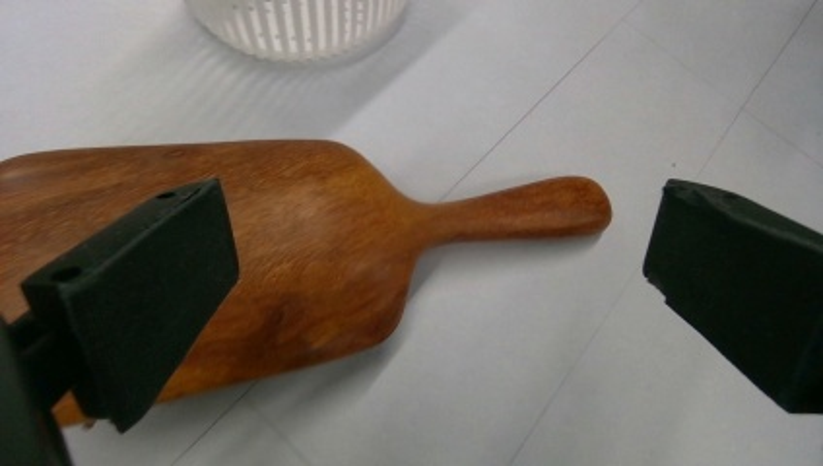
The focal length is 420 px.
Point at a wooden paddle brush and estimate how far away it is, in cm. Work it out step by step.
Position in the image: (334, 235)
Endpoints: (300, 143), (310, 364)
Span in the image = sqrt((310 - 300)**2 + (364 - 143)**2) = 221 px
True span ~ 7.8 cm
Depth = focal length * true span / span in the image = 420 * 7.8 / 221 = 14.8 cm
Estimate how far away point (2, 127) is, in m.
0.18
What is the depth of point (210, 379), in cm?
12.3
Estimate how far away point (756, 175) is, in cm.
23.9
